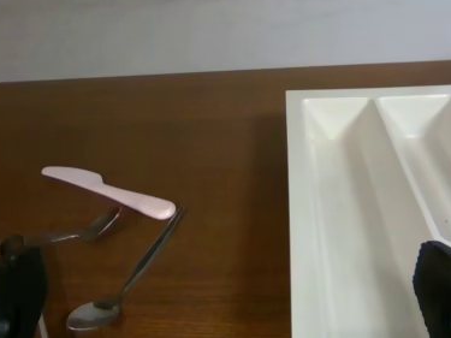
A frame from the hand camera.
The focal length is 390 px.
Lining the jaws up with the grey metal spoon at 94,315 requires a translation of 9.5 centimetres left and 16.2 centimetres down.
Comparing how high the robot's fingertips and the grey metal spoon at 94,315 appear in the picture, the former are higher.
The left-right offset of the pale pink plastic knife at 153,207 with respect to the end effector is 7.4 centimetres left.
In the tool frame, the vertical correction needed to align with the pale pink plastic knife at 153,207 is 15.4 centimetres down.
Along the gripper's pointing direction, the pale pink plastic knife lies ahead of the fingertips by 21.9 centimetres.
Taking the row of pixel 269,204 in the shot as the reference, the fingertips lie below it.
